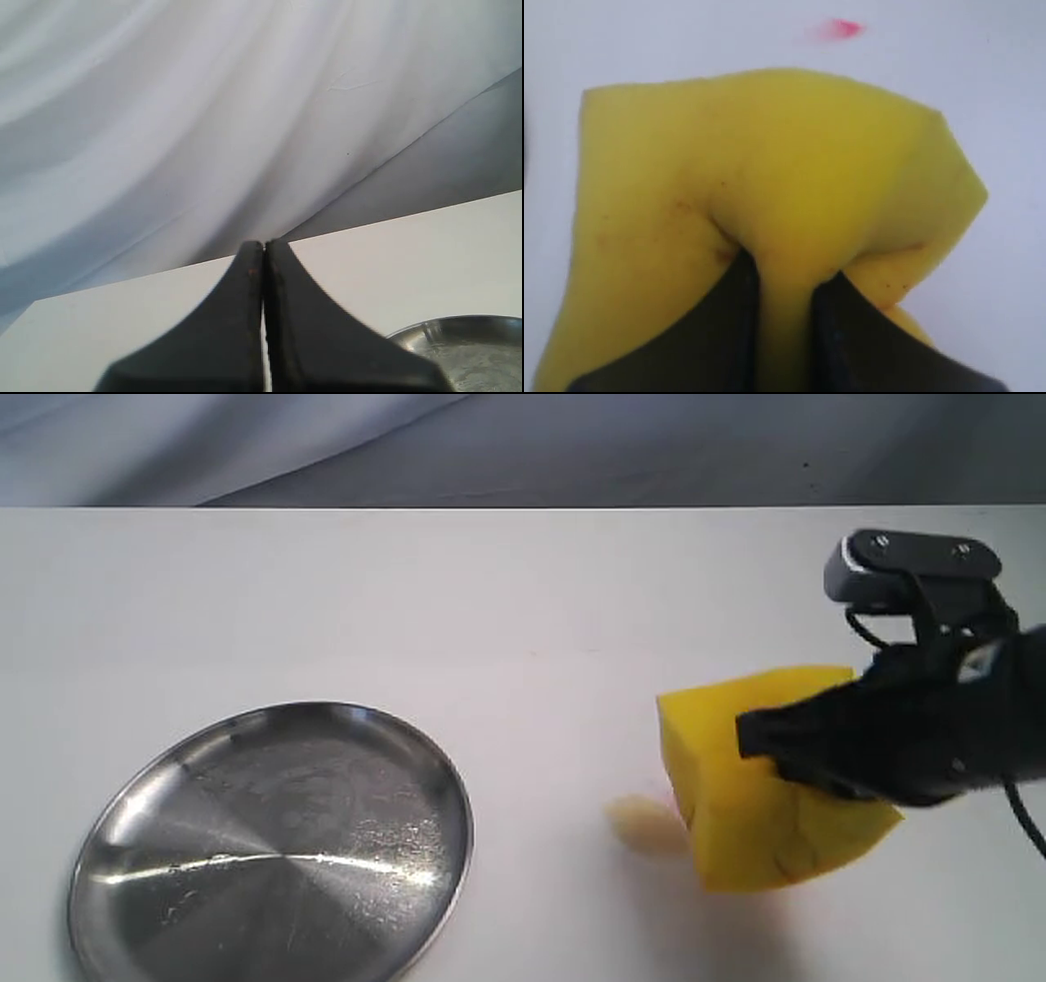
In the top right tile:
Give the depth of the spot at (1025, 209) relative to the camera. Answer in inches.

8.5

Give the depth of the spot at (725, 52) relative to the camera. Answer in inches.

10.4

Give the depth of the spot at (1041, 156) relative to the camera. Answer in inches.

8.6

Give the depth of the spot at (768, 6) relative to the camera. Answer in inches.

10.4

